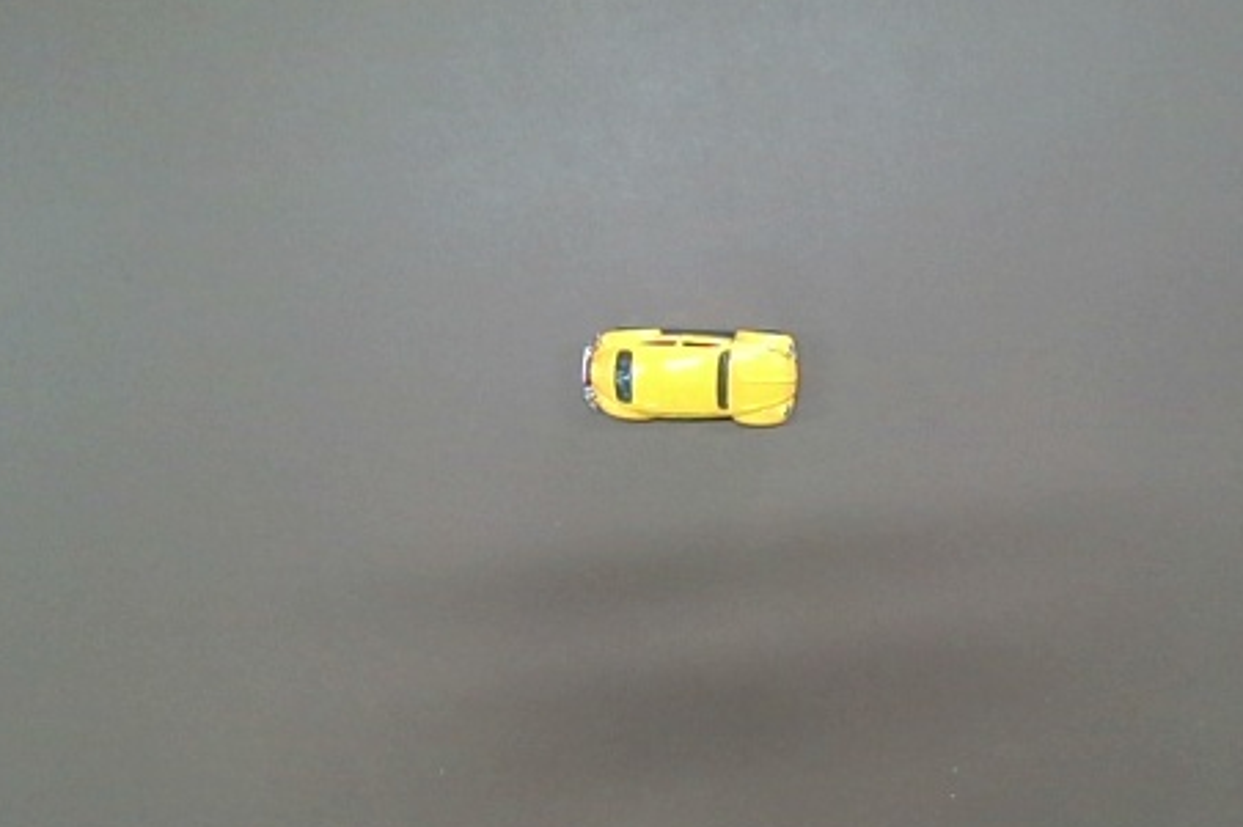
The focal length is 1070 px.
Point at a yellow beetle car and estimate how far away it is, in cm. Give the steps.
Location: (639, 372)
Edges: (583, 373), (795, 378)
Apparent size = √((795 - 583)² + (378 - 373)²) = 212 px
Actual size ≈ 10.8 cm
Depth = focal length × actual size / apparent size = 1070 × 10.8 / 212 = 54.5 cm
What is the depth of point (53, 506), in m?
0.570
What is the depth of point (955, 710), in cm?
59.4
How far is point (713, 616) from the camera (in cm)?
58.4
